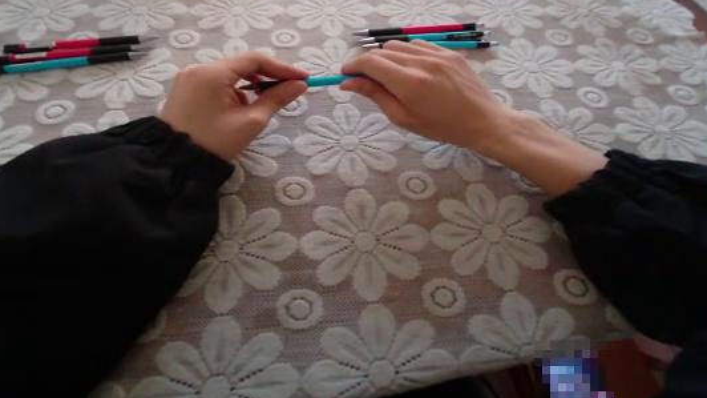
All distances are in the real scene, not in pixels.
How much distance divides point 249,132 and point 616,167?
256mm

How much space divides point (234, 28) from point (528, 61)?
0.299m

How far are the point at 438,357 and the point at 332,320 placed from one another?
7.3 cm

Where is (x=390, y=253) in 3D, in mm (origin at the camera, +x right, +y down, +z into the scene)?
(26, 47, 322)

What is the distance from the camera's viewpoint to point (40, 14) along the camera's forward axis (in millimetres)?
351

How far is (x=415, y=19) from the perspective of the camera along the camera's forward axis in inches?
14.97

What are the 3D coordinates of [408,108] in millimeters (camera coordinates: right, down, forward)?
(39, -84, 284)

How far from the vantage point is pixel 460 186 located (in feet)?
1.114

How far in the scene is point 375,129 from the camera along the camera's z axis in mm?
344

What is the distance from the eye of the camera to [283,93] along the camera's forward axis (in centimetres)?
29.6

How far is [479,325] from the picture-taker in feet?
1.042

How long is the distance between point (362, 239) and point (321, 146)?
3.87 inches

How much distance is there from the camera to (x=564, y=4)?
1.331ft

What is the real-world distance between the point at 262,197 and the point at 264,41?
0.200 metres

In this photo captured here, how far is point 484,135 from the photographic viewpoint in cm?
29.4

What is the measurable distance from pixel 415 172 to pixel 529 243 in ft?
0.349

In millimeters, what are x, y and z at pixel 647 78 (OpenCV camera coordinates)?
(297, -155, 385)

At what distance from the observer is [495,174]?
0.345 metres
